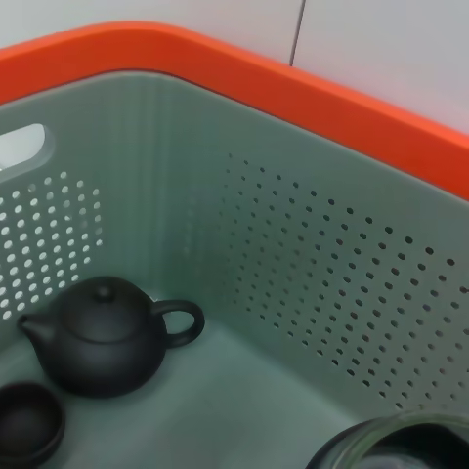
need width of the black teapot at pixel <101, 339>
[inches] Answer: 3.2in
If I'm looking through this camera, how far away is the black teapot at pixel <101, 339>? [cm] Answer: It's about 33.3cm away.
